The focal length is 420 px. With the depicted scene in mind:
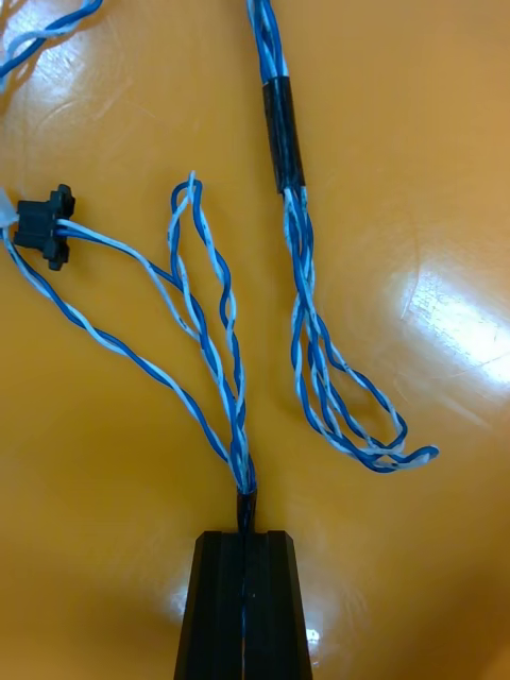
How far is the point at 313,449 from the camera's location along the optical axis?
99 mm

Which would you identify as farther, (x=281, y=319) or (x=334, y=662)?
(x=334, y=662)

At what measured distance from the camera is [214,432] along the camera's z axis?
0.096m

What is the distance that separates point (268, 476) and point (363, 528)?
29mm

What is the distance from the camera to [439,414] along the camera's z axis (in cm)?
10.0

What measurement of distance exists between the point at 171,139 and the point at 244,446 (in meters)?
0.067

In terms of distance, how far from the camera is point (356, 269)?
0.090 meters

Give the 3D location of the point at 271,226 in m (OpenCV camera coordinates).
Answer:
(0.005, -0.023, 0.087)

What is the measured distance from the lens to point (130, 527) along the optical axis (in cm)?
10.0

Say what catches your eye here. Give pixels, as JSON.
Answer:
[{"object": "twisted cables", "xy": [277, 139]}]

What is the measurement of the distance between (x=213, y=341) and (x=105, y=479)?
0.135ft

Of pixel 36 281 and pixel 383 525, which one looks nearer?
pixel 36 281

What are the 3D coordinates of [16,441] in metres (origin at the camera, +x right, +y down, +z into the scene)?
(-0.051, 0.023, 0.093)

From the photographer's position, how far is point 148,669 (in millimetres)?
110

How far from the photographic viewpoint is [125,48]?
0.077 meters

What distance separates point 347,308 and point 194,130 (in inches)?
1.89

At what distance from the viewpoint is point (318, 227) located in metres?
0.087

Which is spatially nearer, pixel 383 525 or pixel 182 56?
pixel 182 56
